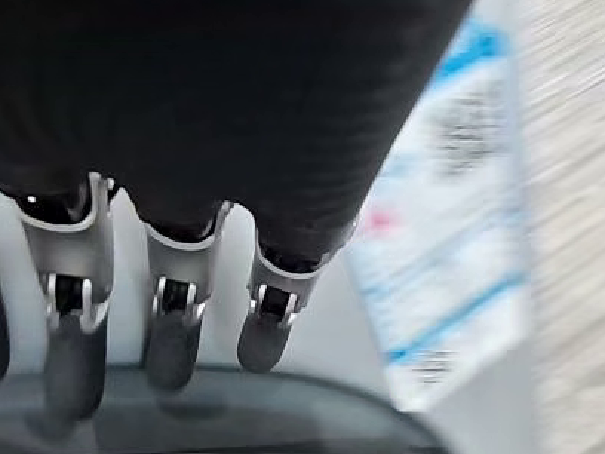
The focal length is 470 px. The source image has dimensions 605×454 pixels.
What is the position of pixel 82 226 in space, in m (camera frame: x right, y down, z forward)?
(-0.046, 0.000, 0.102)

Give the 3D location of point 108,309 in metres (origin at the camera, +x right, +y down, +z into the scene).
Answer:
(-0.055, 0.023, 0.133)

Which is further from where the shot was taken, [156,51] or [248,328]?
[248,328]

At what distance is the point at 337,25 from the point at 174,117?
0.072ft

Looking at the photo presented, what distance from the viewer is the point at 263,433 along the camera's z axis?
0.16 m

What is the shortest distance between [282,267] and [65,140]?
0.171 ft

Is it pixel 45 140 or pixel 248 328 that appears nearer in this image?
pixel 45 140

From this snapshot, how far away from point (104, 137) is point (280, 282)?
56mm

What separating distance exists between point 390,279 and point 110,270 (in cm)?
10.1

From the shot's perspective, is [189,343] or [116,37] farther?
[189,343]

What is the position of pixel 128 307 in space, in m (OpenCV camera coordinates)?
(-0.051, 0.024, 0.137)

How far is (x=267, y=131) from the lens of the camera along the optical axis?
2.37 inches

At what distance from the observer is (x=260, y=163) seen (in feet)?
0.21

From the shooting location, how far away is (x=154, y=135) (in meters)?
0.06

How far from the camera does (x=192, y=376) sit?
0.15 meters

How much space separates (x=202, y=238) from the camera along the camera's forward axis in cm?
10.9

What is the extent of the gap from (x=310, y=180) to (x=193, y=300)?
0.07 meters

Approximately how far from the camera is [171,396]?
0.490 feet

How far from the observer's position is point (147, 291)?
0.14 meters

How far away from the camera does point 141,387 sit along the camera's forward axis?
148 millimetres
